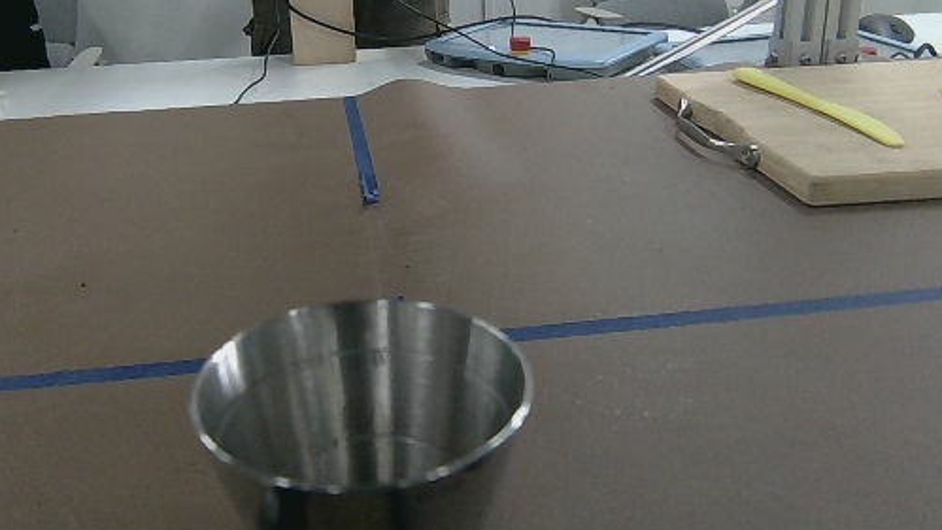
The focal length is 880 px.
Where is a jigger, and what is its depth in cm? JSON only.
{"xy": [363, 446], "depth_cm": 15.2}
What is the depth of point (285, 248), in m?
0.451
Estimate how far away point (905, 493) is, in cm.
26.4
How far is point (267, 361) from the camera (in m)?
0.144
